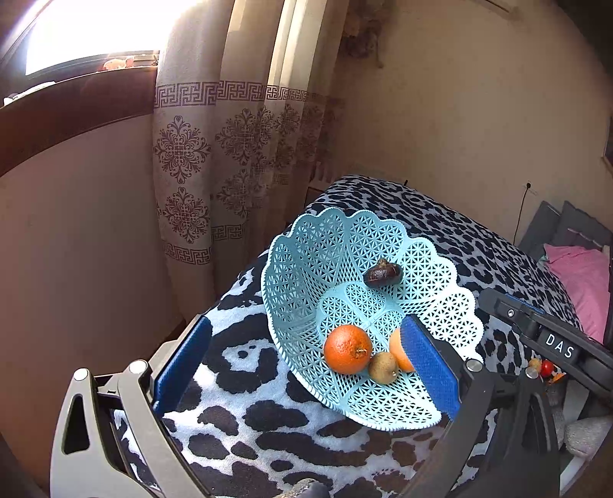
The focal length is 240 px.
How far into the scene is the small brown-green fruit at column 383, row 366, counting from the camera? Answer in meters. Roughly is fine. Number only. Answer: 0.17
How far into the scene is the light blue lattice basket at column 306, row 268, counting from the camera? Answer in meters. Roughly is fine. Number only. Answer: 0.22
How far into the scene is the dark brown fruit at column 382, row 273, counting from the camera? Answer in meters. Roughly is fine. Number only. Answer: 0.23
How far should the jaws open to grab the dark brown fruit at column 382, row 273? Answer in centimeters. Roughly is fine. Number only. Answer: 4
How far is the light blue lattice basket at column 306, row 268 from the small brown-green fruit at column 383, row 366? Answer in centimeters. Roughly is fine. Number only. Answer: 11
